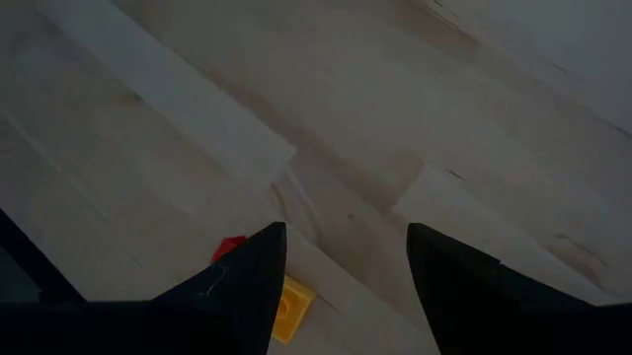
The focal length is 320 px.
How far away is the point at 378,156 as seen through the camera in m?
0.227

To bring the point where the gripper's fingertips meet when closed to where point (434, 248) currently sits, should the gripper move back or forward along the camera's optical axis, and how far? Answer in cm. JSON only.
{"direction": "back", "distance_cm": 2.4}

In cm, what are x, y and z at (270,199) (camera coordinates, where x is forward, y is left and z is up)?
(23.6, 3.6, -1.5)

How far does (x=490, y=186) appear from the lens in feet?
0.697

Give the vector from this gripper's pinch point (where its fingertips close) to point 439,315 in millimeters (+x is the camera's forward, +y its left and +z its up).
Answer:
(-26, -21, -17)

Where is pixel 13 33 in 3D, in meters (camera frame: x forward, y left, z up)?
(0.297, 0.285, 0.137)

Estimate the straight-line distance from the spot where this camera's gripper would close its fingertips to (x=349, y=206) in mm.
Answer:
118

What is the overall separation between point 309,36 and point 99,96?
18.7 centimetres

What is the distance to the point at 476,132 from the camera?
8.60 inches

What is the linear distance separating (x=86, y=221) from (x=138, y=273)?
0.214 ft

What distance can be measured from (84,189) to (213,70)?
0.146 m

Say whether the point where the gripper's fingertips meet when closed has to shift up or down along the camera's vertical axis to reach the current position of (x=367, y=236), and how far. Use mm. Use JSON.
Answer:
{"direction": "down", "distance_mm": 21}

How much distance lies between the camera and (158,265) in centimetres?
24.4

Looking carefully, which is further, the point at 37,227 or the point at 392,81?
the point at 37,227

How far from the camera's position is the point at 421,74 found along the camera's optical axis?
230 millimetres

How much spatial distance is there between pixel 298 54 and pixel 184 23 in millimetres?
106

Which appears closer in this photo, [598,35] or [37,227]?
[598,35]

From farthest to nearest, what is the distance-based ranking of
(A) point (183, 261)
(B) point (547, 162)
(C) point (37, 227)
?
1. (C) point (37, 227)
2. (A) point (183, 261)
3. (B) point (547, 162)

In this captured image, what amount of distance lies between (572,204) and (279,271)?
8.04 inches

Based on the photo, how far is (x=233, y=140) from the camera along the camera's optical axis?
24.7 cm

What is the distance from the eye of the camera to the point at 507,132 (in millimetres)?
215

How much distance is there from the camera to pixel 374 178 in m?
0.226

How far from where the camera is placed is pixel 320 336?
0.218 m

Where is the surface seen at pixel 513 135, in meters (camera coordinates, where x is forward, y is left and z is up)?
(0.214, -0.130, 0.030)

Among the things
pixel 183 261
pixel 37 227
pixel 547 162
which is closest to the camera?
pixel 547 162

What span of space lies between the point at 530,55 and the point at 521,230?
12.0cm
